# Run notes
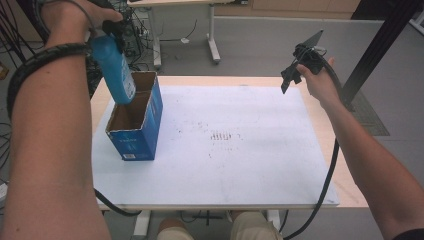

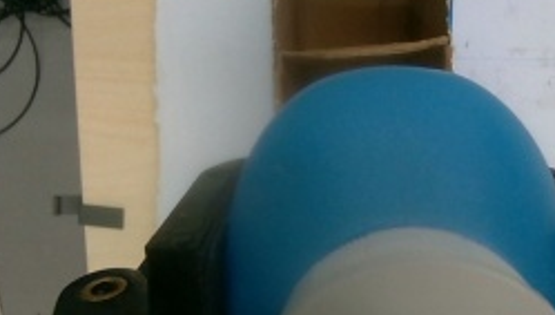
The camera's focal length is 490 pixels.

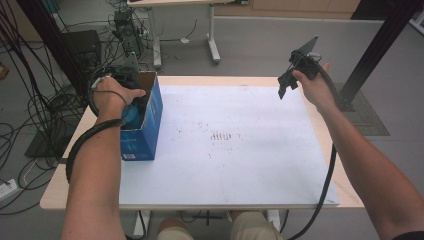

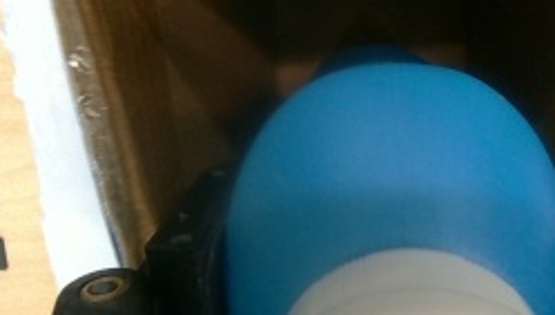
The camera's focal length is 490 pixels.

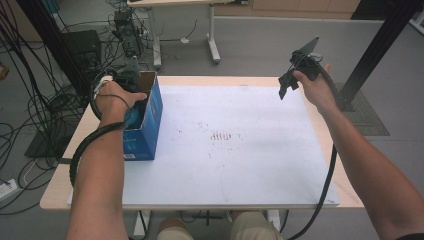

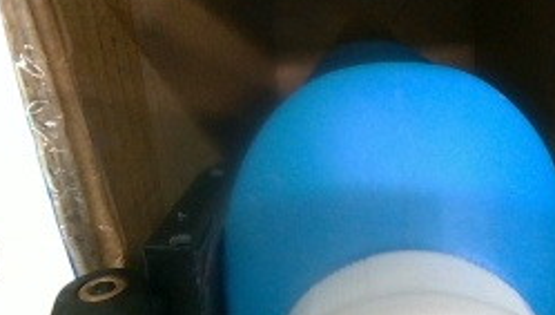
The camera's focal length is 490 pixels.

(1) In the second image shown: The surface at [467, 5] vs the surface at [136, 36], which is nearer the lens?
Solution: the surface at [467, 5]
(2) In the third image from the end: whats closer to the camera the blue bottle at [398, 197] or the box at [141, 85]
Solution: the blue bottle
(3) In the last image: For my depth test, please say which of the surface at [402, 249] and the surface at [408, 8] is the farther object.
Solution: the surface at [408, 8]
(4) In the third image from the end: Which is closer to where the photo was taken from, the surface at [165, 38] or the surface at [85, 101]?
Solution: the surface at [85, 101]
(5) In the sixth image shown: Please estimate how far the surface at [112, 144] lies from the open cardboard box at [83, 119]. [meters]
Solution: 0.009 m
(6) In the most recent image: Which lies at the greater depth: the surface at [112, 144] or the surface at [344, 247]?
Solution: the surface at [112, 144]
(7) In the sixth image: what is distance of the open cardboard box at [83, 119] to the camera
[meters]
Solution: 0.081 m
